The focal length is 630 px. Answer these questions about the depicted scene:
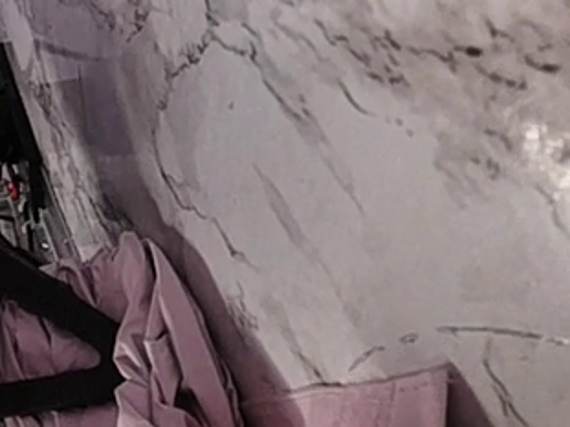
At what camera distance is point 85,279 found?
0.193 meters

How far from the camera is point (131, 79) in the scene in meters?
0.191

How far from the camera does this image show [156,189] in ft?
0.626

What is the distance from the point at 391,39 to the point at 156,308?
11.1 cm

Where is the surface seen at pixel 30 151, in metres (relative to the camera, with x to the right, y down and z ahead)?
(-0.189, -0.044, 0.442)

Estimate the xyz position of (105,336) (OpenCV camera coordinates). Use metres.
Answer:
(-0.053, 0.036, 0.178)

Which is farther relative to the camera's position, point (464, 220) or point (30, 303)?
point (30, 303)

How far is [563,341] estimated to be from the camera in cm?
6.9

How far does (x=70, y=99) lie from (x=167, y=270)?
14.8 cm

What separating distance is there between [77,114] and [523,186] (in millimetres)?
241

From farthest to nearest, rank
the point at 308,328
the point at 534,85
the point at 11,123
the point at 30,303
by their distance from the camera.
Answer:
the point at 11,123
the point at 30,303
the point at 308,328
the point at 534,85

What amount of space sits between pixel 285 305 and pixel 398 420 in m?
0.040

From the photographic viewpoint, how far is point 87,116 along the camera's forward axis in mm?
256

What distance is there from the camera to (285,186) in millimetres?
119

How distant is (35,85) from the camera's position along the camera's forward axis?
380 millimetres

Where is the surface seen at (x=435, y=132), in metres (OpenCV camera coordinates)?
(0.020, -0.010, 0.080)

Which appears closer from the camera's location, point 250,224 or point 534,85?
point 534,85

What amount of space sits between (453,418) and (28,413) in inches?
5.20

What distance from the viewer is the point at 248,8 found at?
0.116 metres

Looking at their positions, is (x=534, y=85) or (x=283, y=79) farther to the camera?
(x=283, y=79)

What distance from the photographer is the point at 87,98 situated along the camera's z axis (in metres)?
0.249

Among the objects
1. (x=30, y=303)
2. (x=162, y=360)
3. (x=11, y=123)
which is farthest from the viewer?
(x=11, y=123)

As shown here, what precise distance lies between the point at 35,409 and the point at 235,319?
0.229ft
